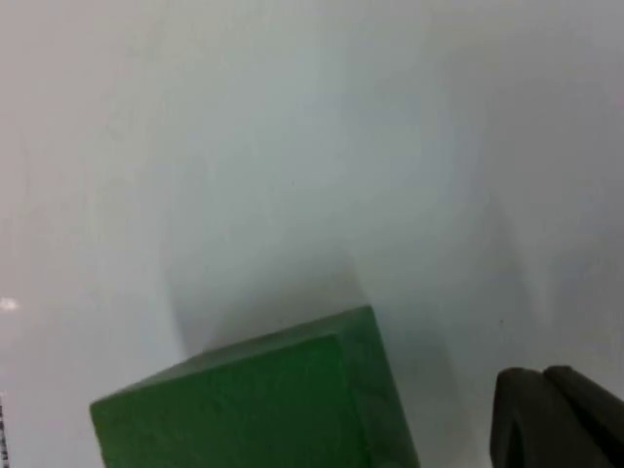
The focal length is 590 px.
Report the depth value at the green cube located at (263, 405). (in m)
Maybe 0.111 metres.
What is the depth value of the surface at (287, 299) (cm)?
About 16.2 centimetres.
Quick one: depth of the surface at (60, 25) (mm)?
Close to 181 millimetres.
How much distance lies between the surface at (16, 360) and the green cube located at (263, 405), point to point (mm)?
Best guess: 109 millimetres.
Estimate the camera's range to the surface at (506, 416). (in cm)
Approximately 11.0 centimetres.
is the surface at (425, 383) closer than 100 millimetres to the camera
No
